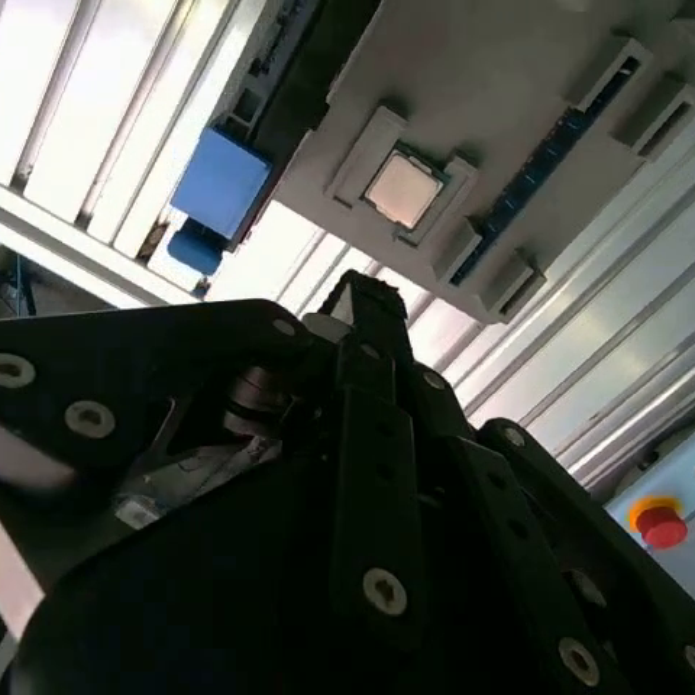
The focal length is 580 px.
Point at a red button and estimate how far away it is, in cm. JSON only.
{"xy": [662, 527], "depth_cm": 38.4}
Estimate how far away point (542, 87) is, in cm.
28.8
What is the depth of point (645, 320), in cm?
36.6
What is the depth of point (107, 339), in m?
0.09
